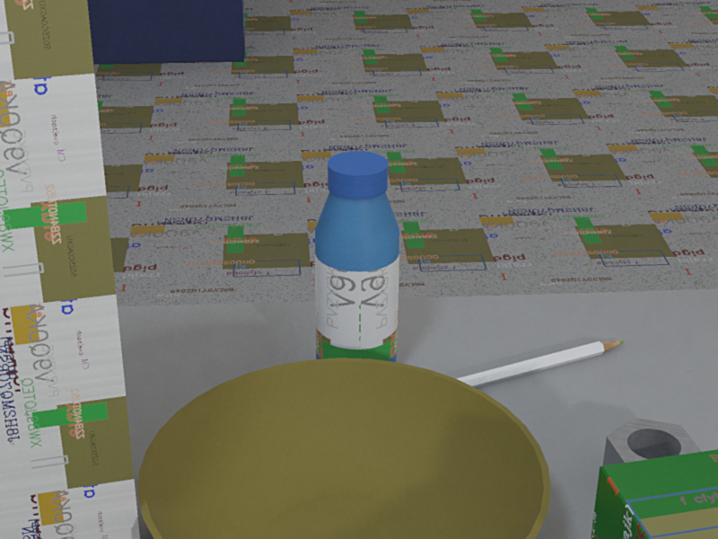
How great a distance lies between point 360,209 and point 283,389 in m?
0.095

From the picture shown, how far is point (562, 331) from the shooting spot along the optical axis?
716mm

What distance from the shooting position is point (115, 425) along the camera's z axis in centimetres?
48.2

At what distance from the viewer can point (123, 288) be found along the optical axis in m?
2.287

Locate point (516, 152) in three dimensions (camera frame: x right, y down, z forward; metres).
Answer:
(0.356, -0.265, 2.845)

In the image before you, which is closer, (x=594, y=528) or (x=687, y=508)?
(x=687, y=508)

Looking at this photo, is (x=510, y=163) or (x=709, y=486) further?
(x=510, y=163)

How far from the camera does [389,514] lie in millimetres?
569

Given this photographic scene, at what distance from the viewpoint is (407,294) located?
2279mm

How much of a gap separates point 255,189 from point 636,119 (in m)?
0.975

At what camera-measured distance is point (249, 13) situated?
3731 millimetres

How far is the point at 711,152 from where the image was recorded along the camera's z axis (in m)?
2.855

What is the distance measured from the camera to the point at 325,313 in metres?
0.645

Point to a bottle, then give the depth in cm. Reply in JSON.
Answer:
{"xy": [356, 261], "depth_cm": 62.2}

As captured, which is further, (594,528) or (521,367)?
(521,367)

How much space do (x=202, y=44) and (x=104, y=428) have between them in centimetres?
293.2

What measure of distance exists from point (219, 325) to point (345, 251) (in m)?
0.129

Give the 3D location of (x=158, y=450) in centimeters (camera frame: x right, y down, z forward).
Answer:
(-8.7, 7.8, 54.3)
